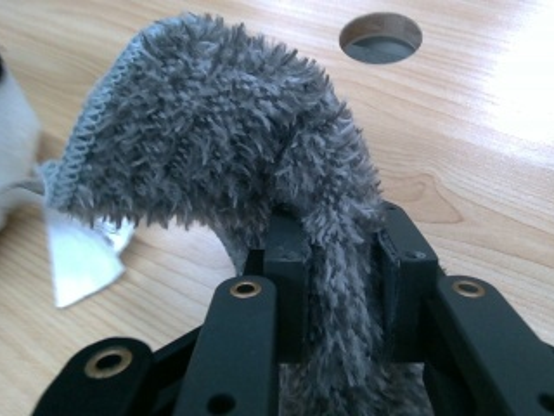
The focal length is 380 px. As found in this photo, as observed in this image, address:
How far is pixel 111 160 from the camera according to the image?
9.1 centimetres

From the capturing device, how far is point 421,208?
0.162 meters

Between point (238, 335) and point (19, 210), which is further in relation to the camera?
point (19, 210)

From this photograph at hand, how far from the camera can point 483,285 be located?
7.0 cm

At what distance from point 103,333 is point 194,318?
0.040 m

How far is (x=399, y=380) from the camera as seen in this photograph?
8.0 centimetres

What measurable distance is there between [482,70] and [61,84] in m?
0.260

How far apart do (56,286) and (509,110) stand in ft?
0.763

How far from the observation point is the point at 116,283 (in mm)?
173

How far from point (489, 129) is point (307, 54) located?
0.373ft

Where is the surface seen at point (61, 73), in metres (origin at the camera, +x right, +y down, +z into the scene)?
(-0.144, -0.090, 0.262)

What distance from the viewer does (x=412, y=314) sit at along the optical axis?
0.075m

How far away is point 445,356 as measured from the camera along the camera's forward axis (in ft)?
0.210

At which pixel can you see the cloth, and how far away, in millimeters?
(217, 141), 91 millimeters

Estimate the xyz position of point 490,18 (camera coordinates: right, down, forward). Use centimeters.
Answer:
(12.8, -11.4, 21.6)

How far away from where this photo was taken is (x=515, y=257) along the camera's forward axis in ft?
0.471

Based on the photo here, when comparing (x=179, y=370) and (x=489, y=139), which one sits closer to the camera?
(x=179, y=370)

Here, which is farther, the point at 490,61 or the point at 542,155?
the point at 490,61
